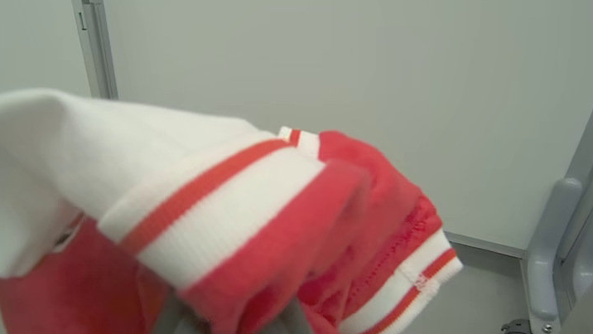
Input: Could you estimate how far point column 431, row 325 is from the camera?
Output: 734 mm
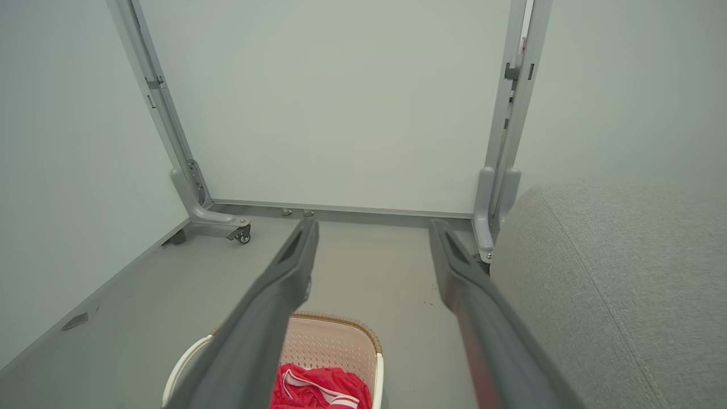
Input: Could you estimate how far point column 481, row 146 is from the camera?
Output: 746 mm
